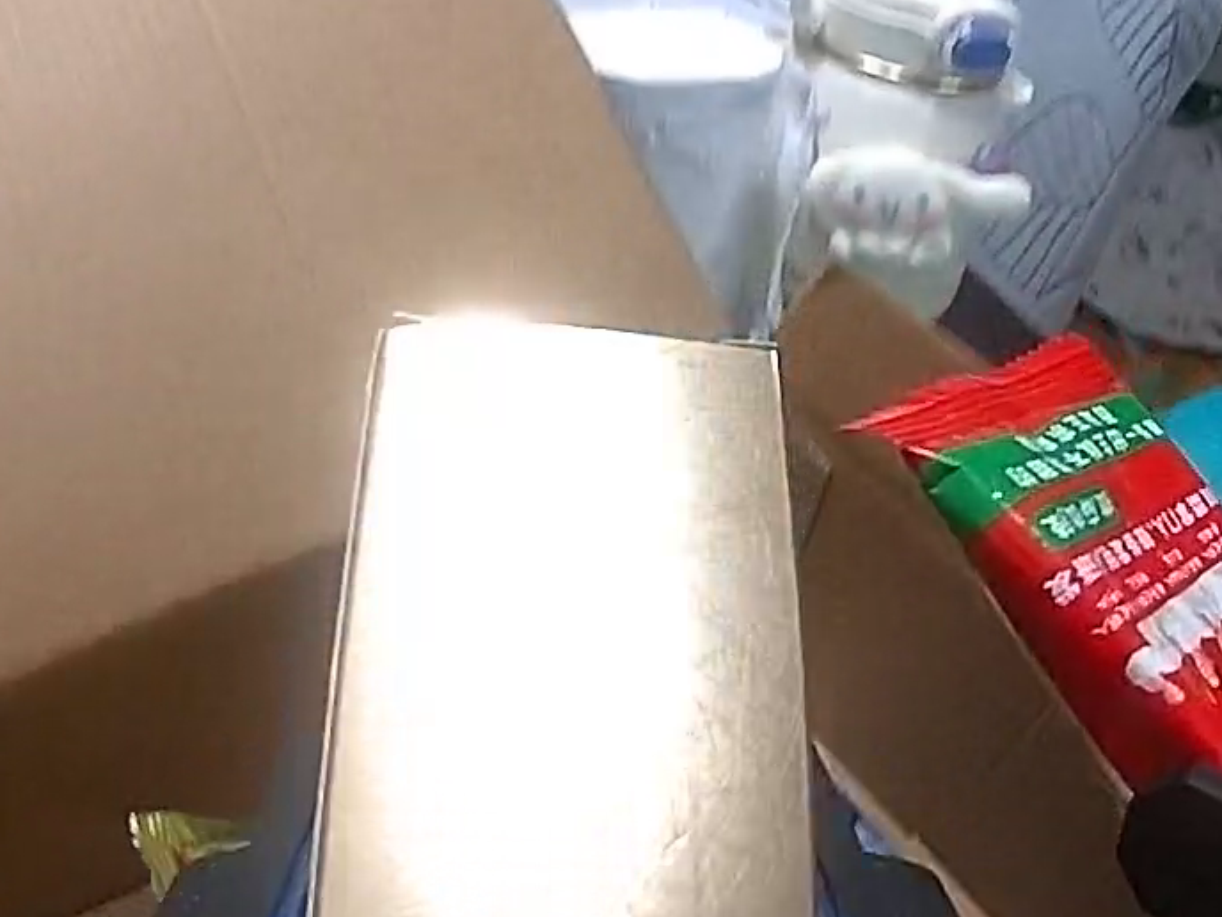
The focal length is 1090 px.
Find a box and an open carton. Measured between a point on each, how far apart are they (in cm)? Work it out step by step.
Box: at (558, 839), depth ≈ 8.7 cm
Open carton: at (54, 272), depth ≈ 18.9 cm
Offset in the image plane ≈ 11.6 cm
Depth offset = 18.9 - 8.7 = 10.2 cm
Total distance = √(offset in the image plane² + depth offset²) = √(11.6² + 10.2²) = 15.4 cm
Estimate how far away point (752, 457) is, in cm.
10.6
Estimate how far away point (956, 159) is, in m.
0.35
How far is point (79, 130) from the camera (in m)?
0.20
